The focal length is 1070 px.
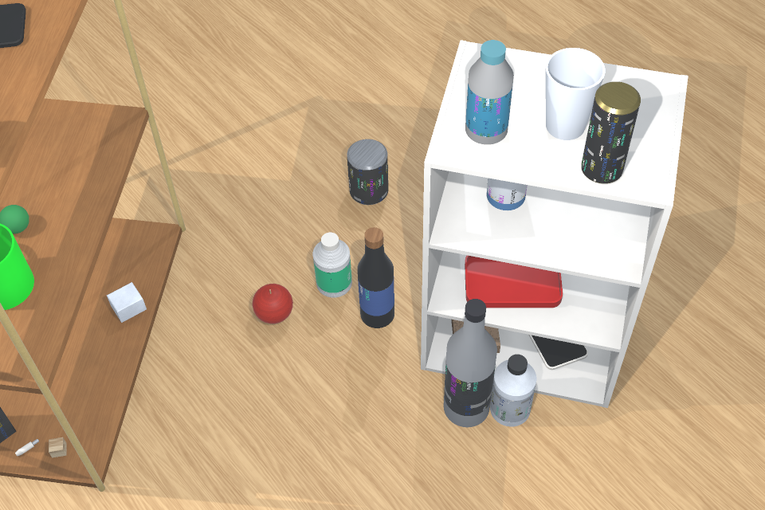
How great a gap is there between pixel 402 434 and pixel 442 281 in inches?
10.31

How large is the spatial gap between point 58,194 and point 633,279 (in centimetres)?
86.0

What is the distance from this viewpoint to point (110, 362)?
1813mm

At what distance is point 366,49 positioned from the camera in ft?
7.413

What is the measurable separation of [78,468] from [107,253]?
0.420 metres

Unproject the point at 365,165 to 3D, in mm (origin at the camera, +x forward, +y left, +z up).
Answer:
(1930, 31, 161)

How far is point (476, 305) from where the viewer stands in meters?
1.524

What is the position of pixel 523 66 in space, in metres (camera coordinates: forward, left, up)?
(1.471, -0.194, 0.259)

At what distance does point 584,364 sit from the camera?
1799 mm

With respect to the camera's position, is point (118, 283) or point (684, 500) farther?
point (118, 283)

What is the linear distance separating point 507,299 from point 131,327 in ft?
2.155

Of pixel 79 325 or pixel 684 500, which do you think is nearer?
pixel 684 500

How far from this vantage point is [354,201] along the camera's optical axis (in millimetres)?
2023

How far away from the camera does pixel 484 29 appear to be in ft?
7.509

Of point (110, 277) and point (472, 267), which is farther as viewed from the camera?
point (110, 277)

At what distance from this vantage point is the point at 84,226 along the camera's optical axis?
1.590m

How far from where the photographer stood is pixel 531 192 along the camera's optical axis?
5.140 ft
